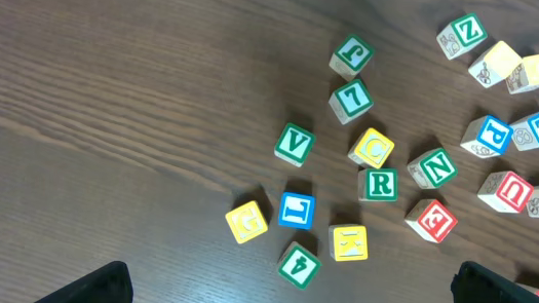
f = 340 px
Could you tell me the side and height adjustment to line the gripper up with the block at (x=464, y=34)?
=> Right: 177 mm, then up: 42 mm.
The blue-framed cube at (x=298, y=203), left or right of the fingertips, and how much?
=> Right: 8 mm.
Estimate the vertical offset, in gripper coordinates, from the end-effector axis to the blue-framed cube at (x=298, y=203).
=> Down: 96 mm.
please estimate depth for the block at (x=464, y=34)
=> 336 mm.
